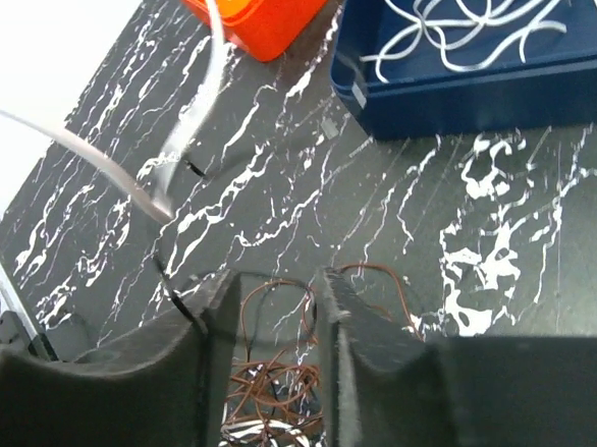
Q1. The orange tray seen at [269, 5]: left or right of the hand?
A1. left

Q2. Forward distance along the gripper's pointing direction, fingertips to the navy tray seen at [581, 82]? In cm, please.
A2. 11.4 centimeters

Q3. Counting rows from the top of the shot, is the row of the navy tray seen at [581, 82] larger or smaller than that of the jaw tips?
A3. smaller

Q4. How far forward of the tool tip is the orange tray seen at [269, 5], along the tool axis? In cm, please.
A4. 31.1 centimeters

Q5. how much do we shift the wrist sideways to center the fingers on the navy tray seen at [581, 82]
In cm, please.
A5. right 15.4 centimeters

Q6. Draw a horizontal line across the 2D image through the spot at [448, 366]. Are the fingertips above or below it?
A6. above

